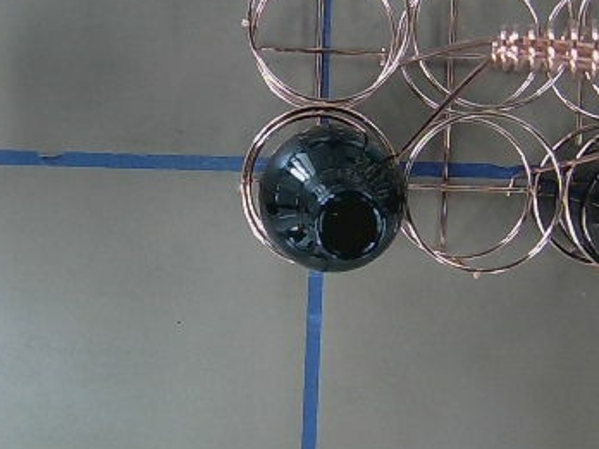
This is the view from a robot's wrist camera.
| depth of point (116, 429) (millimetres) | 553 |
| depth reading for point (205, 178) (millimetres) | 542 |
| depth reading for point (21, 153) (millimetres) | 539 |
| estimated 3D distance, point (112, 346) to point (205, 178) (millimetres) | 133 |
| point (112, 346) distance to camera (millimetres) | 549 |
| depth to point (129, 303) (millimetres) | 547 |
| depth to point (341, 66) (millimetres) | 538 |
